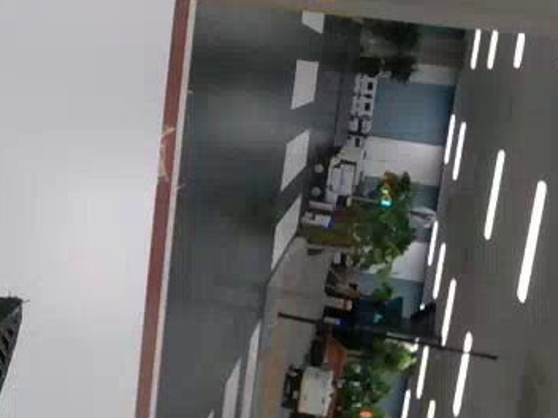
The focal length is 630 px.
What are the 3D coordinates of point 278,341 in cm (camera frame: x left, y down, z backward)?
(1.2, 162.4, -795.2)

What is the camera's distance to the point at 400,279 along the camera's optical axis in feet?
36.78

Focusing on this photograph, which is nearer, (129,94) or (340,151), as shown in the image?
(129,94)

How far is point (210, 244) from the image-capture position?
4.25 metres

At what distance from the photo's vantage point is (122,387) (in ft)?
2.21

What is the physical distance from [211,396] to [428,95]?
766.5 cm

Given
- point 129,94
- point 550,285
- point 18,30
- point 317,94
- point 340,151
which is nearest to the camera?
point 18,30

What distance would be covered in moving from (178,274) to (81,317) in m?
3.15

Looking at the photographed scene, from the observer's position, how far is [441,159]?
11.14 metres

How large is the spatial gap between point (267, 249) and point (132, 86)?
19.835 ft

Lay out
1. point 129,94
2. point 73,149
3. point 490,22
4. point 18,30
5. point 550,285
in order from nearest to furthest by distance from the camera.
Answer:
point 18,30
point 73,149
point 129,94
point 490,22
point 550,285

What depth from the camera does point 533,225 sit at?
6.23 meters

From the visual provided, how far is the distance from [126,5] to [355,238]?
881.9 cm

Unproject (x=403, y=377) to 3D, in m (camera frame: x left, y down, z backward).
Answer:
(-2.219, 2.989, -11.524)

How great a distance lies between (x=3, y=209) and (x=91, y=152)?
0.385 feet

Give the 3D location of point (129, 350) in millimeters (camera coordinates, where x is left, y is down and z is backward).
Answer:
(159, 149, -675)

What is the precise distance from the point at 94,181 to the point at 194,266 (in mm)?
3453

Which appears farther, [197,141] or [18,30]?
[197,141]

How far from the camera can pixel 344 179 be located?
9849 millimetres

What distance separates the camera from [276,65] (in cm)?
552.6

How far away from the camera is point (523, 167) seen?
23.340 ft

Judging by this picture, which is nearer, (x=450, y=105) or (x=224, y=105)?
(x=224, y=105)

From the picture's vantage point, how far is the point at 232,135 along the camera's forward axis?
14.296 feet
